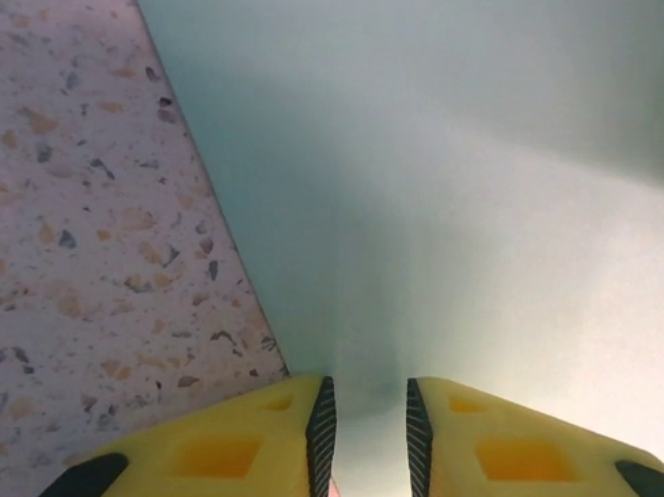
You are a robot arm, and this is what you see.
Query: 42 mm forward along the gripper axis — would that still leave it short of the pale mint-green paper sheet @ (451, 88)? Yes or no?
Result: no
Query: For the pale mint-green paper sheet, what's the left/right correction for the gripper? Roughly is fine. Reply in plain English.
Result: The horizontal offset in the image from the tool tip to the pale mint-green paper sheet is 14 mm to the right.
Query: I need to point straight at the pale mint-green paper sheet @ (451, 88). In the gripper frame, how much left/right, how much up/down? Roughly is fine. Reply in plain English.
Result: To line the gripper up with the pale mint-green paper sheet @ (451, 88) in its own frame, it should move 14 mm to the right and 49 mm up.
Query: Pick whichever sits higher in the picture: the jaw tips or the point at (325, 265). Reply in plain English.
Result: In the picture, the point at (325, 265) appears higher than the jaw tips.
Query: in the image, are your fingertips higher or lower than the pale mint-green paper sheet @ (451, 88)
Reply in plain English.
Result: The fingertips are lower in the image.
